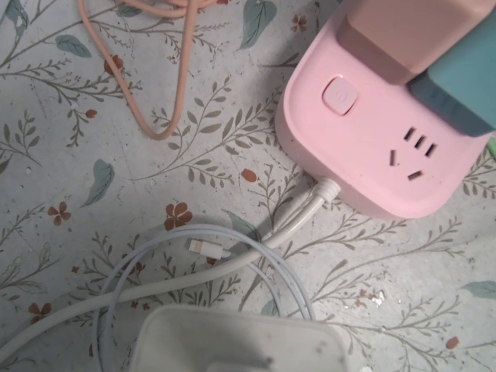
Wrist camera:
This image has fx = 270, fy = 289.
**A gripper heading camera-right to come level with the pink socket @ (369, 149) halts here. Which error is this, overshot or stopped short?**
stopped short

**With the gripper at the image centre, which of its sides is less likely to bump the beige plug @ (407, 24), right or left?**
left

